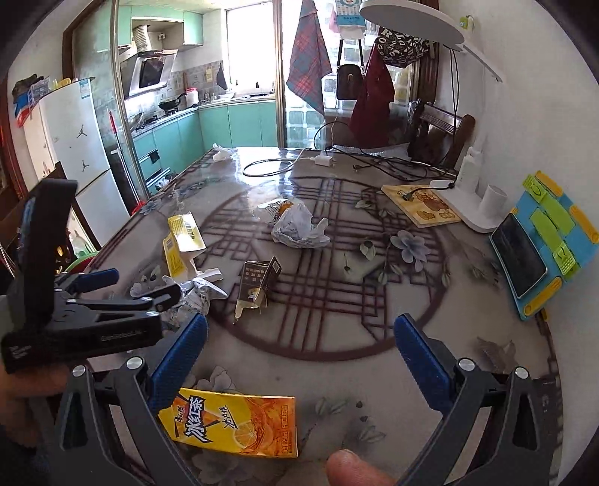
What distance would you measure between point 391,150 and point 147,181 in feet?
6.869

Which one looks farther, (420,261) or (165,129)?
(165,129)

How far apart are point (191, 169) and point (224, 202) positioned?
0.915 feet

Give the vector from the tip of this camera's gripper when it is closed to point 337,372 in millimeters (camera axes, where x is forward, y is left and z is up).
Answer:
(84, -38, -89)

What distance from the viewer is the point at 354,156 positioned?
0.641m

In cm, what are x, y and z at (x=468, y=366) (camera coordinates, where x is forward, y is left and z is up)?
(6.0, -6.2, -4.2)

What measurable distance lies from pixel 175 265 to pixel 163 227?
15.7 centimetres

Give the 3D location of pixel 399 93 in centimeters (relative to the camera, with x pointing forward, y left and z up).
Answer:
(88.5, -50.2, 80.8)

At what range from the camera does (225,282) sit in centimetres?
30.5

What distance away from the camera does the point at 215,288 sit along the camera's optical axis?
0.266 meters

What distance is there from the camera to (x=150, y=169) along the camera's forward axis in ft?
5.916

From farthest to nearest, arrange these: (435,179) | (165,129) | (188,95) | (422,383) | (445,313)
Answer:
(188,95) → (165,129) → (435,179) → (445,313) → (422,383)

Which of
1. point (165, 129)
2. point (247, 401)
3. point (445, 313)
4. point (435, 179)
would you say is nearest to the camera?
point (247, 401)

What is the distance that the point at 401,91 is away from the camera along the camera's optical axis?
876mm

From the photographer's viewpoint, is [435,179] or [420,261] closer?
[420,261]

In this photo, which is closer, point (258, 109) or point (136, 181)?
point (136, 181)

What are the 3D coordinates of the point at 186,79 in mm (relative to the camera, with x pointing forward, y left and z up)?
(2371, 1691, 2566)

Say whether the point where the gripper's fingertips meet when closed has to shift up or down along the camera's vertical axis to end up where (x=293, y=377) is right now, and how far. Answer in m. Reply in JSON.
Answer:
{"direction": "down", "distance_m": 0.092}

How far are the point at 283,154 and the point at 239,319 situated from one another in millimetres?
549

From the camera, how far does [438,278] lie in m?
0.299

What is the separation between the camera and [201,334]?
10.0cm

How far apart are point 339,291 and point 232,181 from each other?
398 millimetres

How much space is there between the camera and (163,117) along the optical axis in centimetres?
190.6

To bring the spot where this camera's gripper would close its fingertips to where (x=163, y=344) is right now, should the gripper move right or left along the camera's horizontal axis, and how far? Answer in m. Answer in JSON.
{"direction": "left", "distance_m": 0.058}

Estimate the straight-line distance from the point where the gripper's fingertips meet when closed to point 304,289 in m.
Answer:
0.166

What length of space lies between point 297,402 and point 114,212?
2.046 m

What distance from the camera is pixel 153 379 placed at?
0.060 meters
